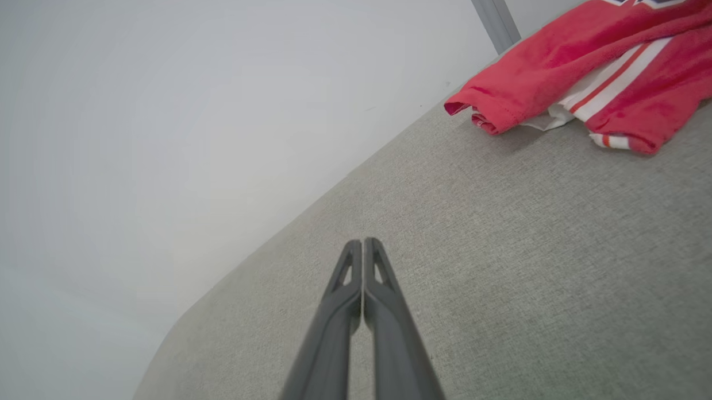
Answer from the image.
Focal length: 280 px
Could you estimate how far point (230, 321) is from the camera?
Somewhere near 0.398 meters.

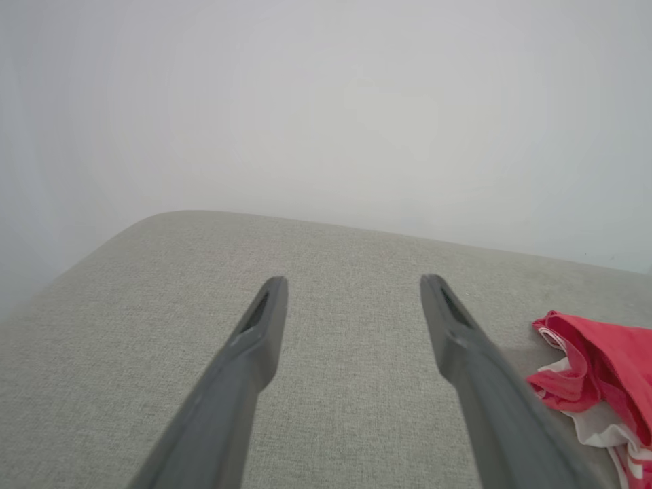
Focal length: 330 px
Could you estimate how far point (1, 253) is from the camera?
Somewhere near 0.665 meters.

